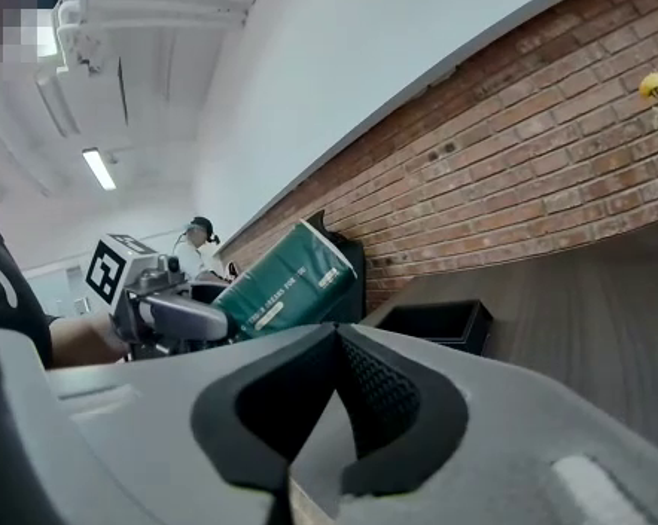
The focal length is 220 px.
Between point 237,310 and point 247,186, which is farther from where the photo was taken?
point 247,186

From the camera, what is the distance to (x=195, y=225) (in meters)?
1.52

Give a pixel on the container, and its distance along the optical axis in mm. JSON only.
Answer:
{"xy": [433, 321], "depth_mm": 469}

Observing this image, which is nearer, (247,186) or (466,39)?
(466,39)

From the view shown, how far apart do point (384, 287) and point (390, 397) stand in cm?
110.2

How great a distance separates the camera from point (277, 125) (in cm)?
113.5

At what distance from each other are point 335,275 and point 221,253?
4004 millimetres

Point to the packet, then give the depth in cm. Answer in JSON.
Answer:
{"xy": [291, 283], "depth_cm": 19.2}

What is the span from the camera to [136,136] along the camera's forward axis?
214.4cm

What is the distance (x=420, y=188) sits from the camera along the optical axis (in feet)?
2.60

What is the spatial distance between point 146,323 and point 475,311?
18.48 inches

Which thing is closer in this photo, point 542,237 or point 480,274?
point 542,237

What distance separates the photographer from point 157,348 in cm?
19.2

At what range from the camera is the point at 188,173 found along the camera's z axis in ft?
11.80

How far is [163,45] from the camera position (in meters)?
1.16

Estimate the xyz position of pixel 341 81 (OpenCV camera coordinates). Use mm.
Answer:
(45, -712, 709)

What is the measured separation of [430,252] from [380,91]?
645mm

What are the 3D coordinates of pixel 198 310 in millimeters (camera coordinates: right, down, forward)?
(-112, 44, 184)

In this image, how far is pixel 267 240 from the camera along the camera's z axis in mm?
2088
